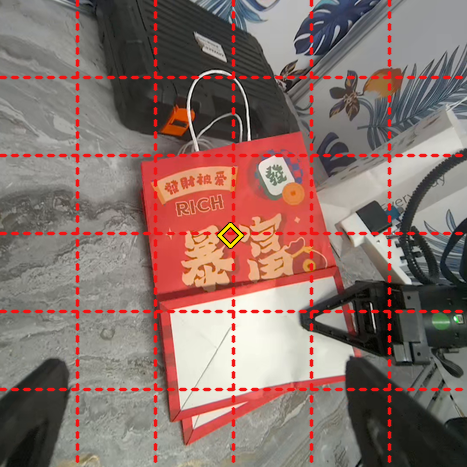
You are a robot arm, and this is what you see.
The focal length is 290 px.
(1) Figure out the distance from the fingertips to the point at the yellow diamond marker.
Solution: 9.8 inches
